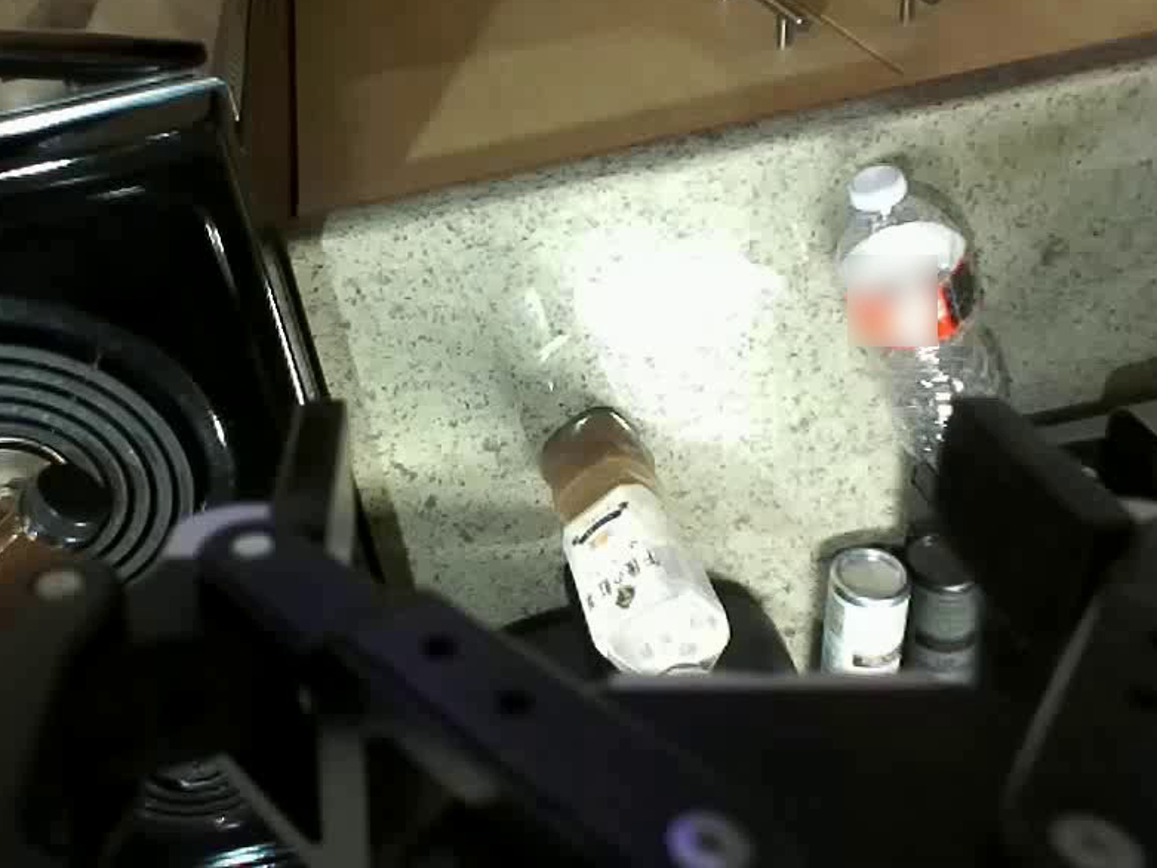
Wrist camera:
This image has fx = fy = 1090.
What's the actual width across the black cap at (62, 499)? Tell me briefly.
About 4.5 centimeters across.
